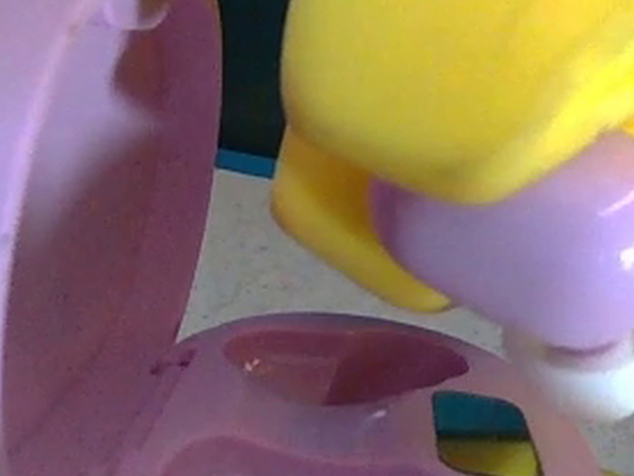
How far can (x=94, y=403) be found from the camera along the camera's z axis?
0.074 metres

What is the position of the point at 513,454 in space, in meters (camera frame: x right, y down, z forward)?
(0.016, 0.018, 0.074)

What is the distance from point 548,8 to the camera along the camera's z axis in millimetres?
48

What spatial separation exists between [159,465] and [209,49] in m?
0.038

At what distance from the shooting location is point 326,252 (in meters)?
0.064

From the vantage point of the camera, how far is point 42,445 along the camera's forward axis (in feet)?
0.212

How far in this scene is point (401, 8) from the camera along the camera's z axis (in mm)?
50

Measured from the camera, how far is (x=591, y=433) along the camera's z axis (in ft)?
1.570

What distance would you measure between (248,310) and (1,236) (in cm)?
55.0

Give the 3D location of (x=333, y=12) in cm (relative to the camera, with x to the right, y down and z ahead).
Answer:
(0.1, -1.3, 5.1)

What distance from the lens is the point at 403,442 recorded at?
7.3 centimetres

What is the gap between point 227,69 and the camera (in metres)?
0.835

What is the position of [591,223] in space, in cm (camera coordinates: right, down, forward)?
(1.6, -0.1, 5.2)

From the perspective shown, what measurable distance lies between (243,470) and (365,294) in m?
0.543

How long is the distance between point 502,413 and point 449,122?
0.126ft

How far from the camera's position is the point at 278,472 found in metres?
0.070
